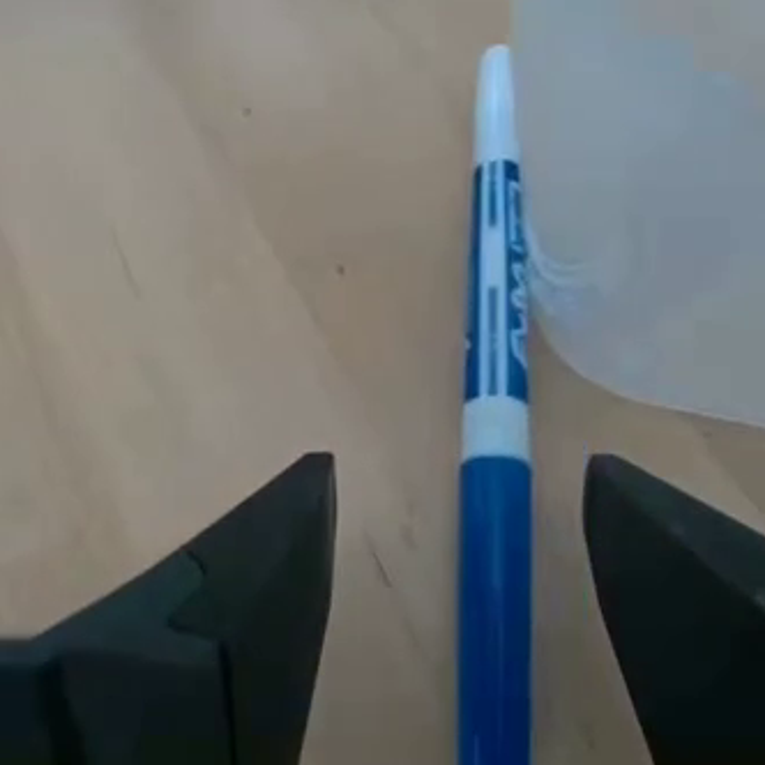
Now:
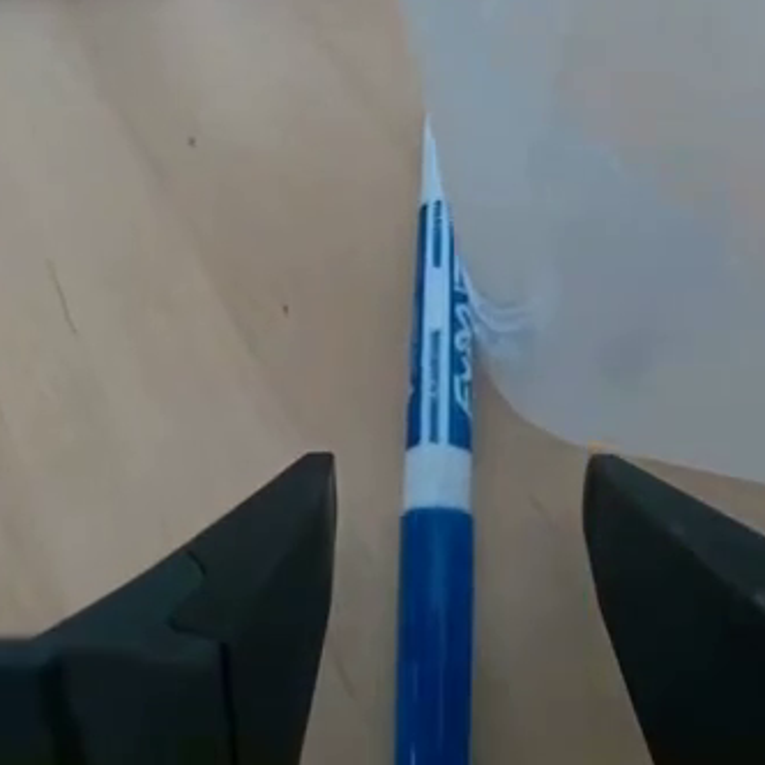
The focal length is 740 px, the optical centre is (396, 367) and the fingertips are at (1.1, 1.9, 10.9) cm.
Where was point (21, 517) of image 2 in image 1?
[88, 469]
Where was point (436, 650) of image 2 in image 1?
[494, 600]
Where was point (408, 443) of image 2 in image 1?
[467, 395]
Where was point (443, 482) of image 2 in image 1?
[502, 432]
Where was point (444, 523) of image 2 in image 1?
[502, 472]
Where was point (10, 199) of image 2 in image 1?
[70, 169]
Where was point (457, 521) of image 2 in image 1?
[515, 470]
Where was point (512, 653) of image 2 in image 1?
[570, 598]
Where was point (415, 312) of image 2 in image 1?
[472, 271]
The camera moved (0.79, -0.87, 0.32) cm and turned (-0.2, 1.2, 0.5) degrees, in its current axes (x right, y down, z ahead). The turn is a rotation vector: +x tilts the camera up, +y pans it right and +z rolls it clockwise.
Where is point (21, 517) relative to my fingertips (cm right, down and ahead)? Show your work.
Match in image 1: (88, 469)
Lens distortion: small
Corrected for the turn = (88, 469) rotated by (0.2, -1.2, -0.5) degrees = (71, 470)
Shift in x = 71 − 21 = 50 px
Pixels from centre = 71 − 396 = -325 px
Depth = (focal length × move right − pixels from centre × move ahead) / shift = (740 × 0.79 − (-325) × 0.32) / 50 = (584.6 − (-104)) / 50 = 688.6 / 50 = 13.8 cm
Right of the camera = (x − centre x) × depth / focal length = (21 − 396) × 13.8 / 740 = -7.0 cm
Down from the camera = (y − centre y) × depth / focal length = (517 − 367) × 13.8 / 740 = 2.8 cm
Offset = (right, down, depth) − fingertips = (-7.0, 2.8, 13.8) − (1.1, 1.9, 10.9) = (-8.1, 0.9, 2.9) cm
Between the fingers? no
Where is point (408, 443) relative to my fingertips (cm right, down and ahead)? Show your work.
Match in image 1: (467, 395)
Lens distortion: small
Corrected for the turn = (467, 395) rotated by (0.2, -1.2, -0.5) degrees = (452, 392)
Shift in y = 392 − 443 = -51 px
Pixels from centre = 392 − 367 = 25 px
Depth = (focal length × move down − pixels from centre × move ahead) / shift = (740 × (-0.87) − 25 × 0.32) / (-51) = (-643.8 − 8) / (-51) = -651.8 / (-51) = 12.8 cm
Right of the camera = (x − centre x) × depth / focal length = (408 − 396) × 12.8 / 740 = 0.2 cm
Down from the camera = (y − centre y) × depth / focal length = (443 − 367) × 12.8 / 740 = 1.3 cm
Offset = (right, down, depth) − fingertips = (0.2, 1.3, 12.8) − (1.1, 1.9, 10.9) = (-0.9, -0.6, 1.9) cm
Between the fingers? no
